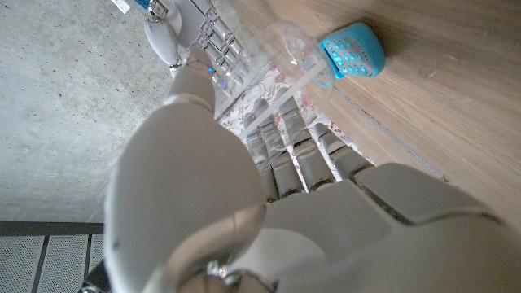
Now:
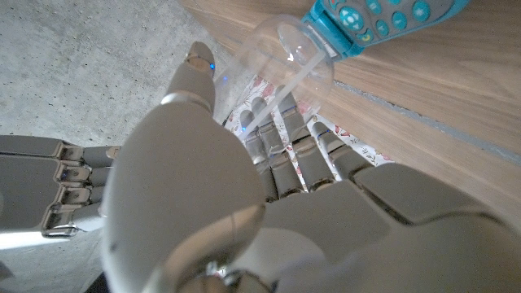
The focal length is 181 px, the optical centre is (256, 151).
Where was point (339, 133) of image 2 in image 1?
[333, 129]
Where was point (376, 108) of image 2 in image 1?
[357, 113]
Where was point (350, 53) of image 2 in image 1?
[337, 75]
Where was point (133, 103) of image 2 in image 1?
[158, 65]
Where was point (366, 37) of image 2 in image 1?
[345, 70]
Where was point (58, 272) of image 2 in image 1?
[71, 199]
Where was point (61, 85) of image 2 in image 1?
[102, 36]
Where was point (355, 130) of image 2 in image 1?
[345, 129]
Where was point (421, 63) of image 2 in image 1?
[375, 91]
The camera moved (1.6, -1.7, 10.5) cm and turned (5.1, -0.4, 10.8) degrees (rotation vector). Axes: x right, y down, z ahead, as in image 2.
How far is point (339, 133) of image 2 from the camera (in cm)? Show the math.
Match in image 1: (333, 129)
Lens distortion: small
Corrected for the turn = (333, 129) rotated by (-5.1, 0.4, -10.8) degrees = (330, 131)
Shift in x = 330 - 339 = -9 px, too small to triangulate
Depth by eye: about 53.7 cm
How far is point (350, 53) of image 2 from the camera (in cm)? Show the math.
Match in image 1: (337, 75)
Lens distortion: small, but non-square pixels can throw off triangulation
Depth by eye: about 15.1 cm
